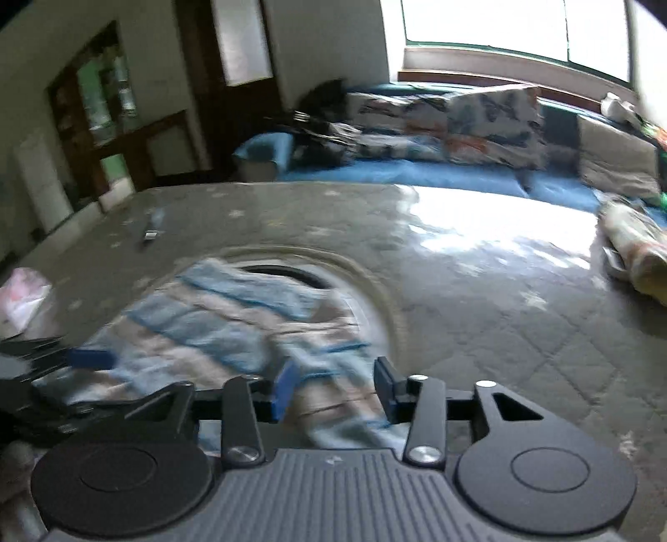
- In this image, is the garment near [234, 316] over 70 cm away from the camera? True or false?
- false
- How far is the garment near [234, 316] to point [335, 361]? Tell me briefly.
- I get 11.6 cm.
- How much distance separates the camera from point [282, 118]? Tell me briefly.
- About 145.0 cm.
